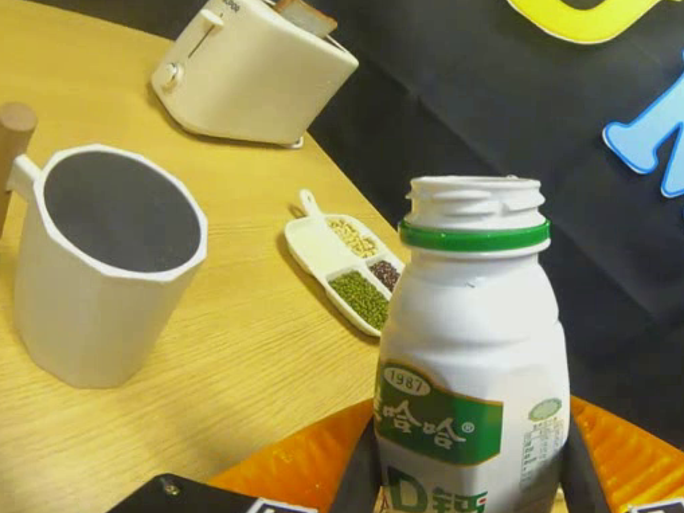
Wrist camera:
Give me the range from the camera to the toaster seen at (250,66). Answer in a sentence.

The camera sees the toaster seen at (250,66) at a depth of 19 in.

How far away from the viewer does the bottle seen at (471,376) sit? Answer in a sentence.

The bottle seen at (471,376) is at a depth of 4 in.

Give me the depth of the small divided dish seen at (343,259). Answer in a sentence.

The range from the camera to the small divided dish seen at (343,259) is 19 in.

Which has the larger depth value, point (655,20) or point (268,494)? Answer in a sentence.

Comparing point (268,494) and point (655,20), the more distant object is point (655,20).

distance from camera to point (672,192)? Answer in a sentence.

The camera sees point (672,192) at a depth of 24 in.

